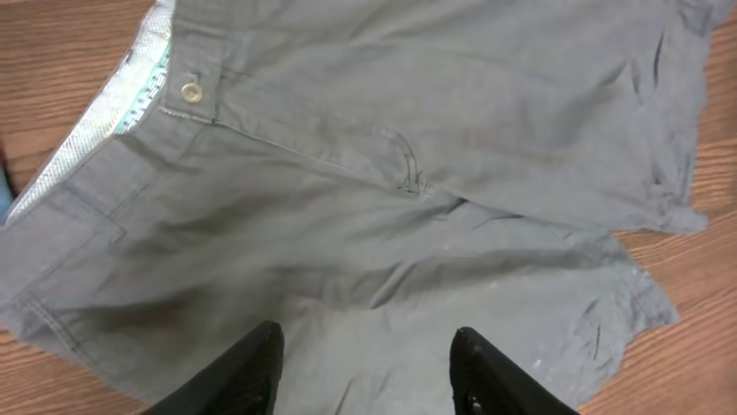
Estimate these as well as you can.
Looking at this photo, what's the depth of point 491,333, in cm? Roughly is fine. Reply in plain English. Point 491,333 lies at roughly 35 centimetres from the camera.
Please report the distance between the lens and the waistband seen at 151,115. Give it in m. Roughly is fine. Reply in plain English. Relative to the camera, the waistband seen at 151,115 sits at a depth of 0.27 metres.
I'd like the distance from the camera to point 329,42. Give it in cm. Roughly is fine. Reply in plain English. The depth of point 329,42 is 30 centimetres.
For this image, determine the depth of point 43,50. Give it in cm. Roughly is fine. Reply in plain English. Point 43,50 lies at roughly 26 centimetres from the camera.
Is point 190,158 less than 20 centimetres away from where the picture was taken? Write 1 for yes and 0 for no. 0
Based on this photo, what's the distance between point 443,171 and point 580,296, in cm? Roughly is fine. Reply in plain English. The real-world distance between point 443,171 and point 580,296 is approximately 19 centimetres.
